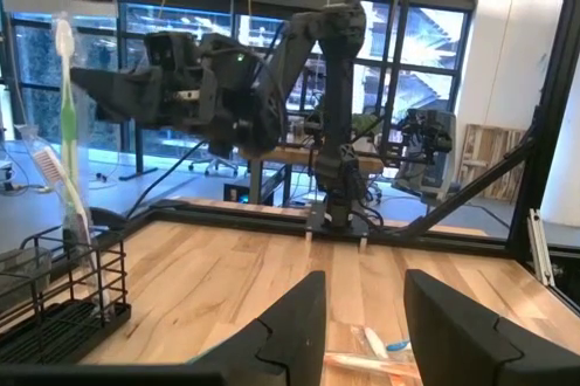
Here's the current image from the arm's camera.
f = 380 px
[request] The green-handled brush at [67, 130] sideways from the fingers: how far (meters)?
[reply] 0.262 m left
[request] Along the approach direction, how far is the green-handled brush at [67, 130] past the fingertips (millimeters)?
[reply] 261 mm
